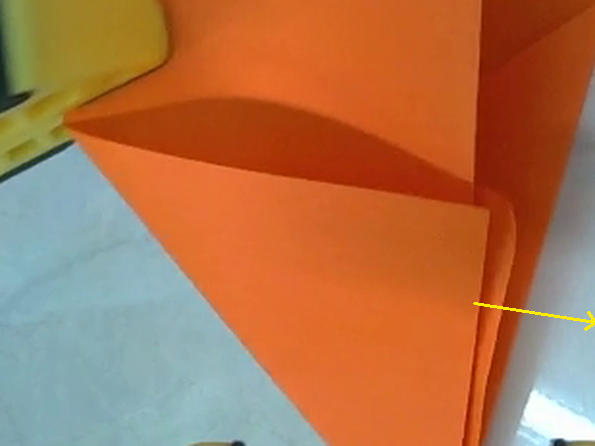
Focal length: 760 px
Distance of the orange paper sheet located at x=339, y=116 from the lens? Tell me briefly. About 15.3 centimeters.
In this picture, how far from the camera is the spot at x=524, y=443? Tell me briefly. Its depth is about 16.8 centimeters.
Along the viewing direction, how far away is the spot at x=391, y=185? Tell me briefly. The spot at x=391, y=185 sits about 14.8 centimeters away.
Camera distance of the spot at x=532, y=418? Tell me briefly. It's about 16.6 centimeters away.
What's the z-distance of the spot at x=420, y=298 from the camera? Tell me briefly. Approximately 15.2 centimeters.
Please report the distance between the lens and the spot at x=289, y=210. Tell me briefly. The depth is 15.5 centimeters.
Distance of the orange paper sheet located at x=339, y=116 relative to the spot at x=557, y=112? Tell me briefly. That's roughly 4.6 centimeters.
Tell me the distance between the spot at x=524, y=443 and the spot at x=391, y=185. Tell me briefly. Roughly 6.9 centimeters in a straight line.
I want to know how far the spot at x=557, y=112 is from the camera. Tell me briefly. That's 15.4 centimeters.
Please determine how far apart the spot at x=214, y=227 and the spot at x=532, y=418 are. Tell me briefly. I'd say 8.2 centimeters.
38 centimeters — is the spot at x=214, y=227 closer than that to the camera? Yep
